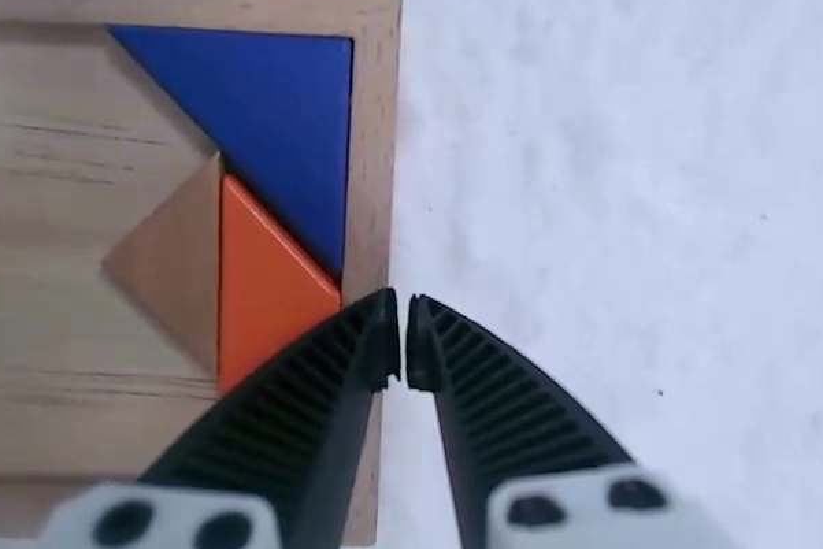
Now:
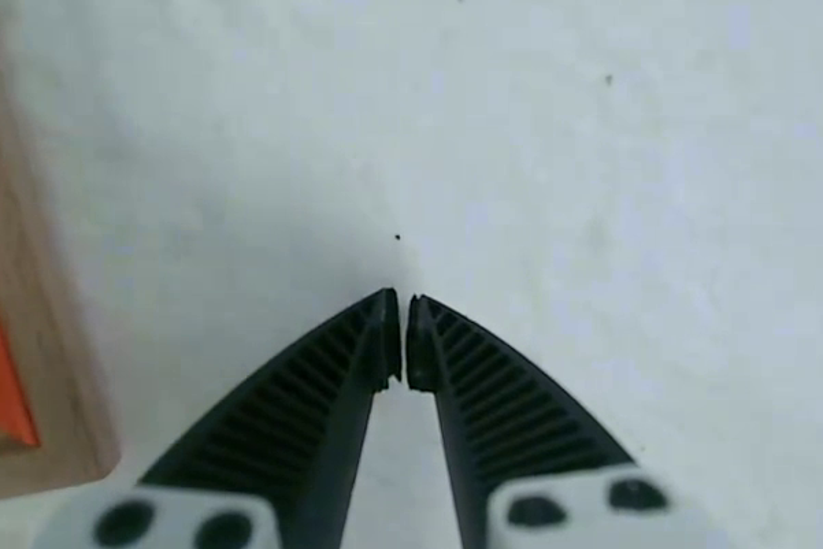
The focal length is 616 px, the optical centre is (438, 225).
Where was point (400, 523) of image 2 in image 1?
out of view
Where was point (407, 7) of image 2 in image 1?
[717, 213]
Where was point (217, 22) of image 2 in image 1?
[561, 192]
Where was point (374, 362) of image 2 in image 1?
on the gripper
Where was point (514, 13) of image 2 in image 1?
[801, 236]
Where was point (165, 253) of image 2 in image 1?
hidden
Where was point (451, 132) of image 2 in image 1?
[723, 319]
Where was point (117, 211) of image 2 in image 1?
hidden
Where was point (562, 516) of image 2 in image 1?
on the gripper
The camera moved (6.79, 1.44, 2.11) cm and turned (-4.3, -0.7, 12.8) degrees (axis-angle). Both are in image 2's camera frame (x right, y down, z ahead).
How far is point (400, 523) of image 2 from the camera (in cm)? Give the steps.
In image 1: out of view, so can't triangulate
Depth by eye: about 14.0 cm
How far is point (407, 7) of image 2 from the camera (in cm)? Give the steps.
In image 1: (717, 213)
Lens distortion: small
With the camera's turn undone = (717, 213) rotated by (4.3, 0.7, -12.8) degrees = (713, 103)
Parallax in x = 713 - 407 = 306 px
Pixels from centre = 713 - 438 = 275 px
Depth = (focal length * move right - pixels from centre * move ahead) / parallax = (616 * 6.79 - 275 * 2.11) / 306 = (4182.64 - 580.25) / 306 = 3602.39 / 306 = 11.8 cm
